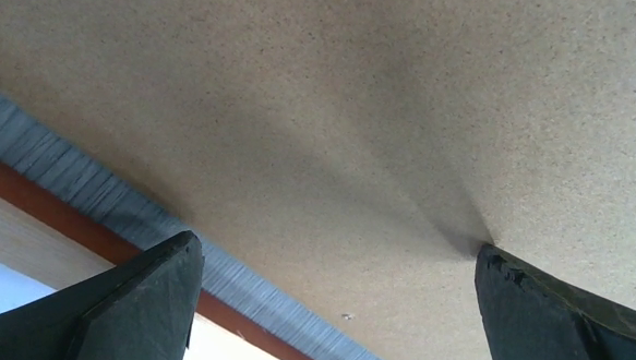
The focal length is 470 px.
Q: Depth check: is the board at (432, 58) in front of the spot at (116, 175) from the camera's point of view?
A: yes
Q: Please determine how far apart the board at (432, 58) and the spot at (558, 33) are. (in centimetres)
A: Just about 2.5 centimetres.
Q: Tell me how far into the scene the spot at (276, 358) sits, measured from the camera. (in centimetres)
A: About 18.4 centimetres.
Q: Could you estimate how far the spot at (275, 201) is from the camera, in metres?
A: Close to 0.140 metres.
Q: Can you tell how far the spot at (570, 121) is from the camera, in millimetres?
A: That's 108 millimetres.
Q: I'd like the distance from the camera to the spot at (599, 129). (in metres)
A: Approximately 0.109 metres.
